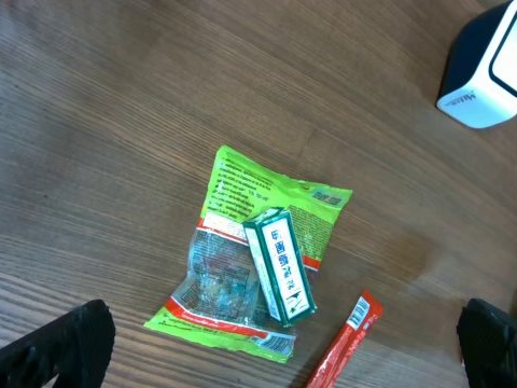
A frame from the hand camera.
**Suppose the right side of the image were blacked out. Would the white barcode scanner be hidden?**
yes

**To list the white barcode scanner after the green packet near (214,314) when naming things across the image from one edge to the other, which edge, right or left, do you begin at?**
left

